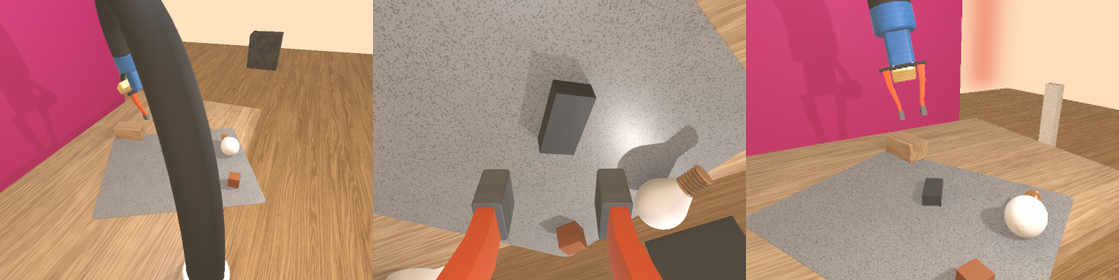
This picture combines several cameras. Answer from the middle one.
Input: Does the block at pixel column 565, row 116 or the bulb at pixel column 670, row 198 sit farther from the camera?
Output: bulb
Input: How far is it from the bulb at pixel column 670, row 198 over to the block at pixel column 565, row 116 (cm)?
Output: 16
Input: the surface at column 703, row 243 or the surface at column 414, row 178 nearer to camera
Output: surface at column 414, row 178
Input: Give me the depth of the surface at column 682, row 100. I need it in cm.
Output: 26
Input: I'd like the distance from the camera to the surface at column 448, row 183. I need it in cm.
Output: 29
